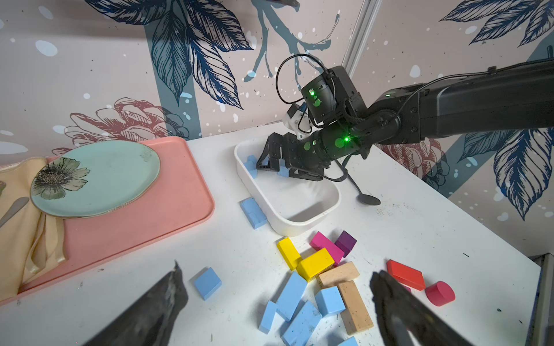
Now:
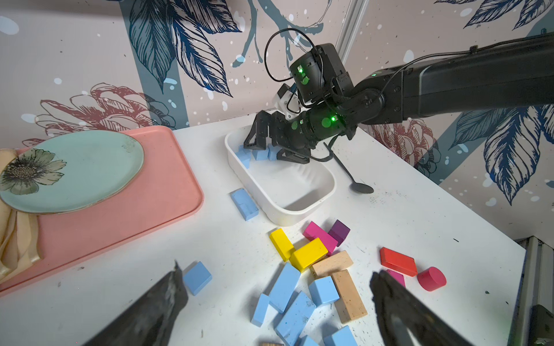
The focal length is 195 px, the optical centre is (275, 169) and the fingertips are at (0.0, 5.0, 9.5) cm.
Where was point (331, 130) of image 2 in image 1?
[344, 150]
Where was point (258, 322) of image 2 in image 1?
[265, 329]
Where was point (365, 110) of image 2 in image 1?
[381, 131]
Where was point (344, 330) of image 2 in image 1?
[350, 341]
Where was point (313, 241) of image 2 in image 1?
[319, 251]
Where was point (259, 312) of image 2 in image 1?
[267, 319]
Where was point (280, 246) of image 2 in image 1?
[287, 255]
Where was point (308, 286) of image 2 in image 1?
[314, 296]
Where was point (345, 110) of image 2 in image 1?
[360, 131]
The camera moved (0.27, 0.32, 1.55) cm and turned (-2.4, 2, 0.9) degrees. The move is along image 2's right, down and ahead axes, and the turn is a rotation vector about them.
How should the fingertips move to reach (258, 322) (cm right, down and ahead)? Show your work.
Match in image 1: (265, 329)
Lens distortion: small
With the camera's turn undone = (265, 329) rotated by (2.4, -2, -0.9) degrees = (261, 316)
Disparity in y = 316 - 322 = -6 px, too small to triangulate
Depth: about 25.1 cm
Right of the camera: about -2.2 cm
Down from the camera: about 18.6 cm
From the fingertips = (right, down, depth) - fingertips = (-2.2, 18.6, 25.1) - (0.0, 5.0, 9.5) = (-2.2, 13.6, 15.6) cm
Between the fingers? no
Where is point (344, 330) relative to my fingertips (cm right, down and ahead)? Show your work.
Match in image 1: (350, 341)
Lens distortion: small
With the camera's turn undone = (350, 341) rotated by (2.4, -2, -0.9) degrees = (342, 324)
Disparity in y = 324 - 330 = -6 px, too small to triangulate
Depth: about 25.8 cm
Right of the camera: about 9.2 cm
Down from the camera: about 20.2 cm
From the fingertips = (right, down, depth) - fingertips = (9.2, 20.2, 25.8) - (0.0, 5.0, 9.5) = (9.2, 15.2, 16.3) cm
Between the fingers? no
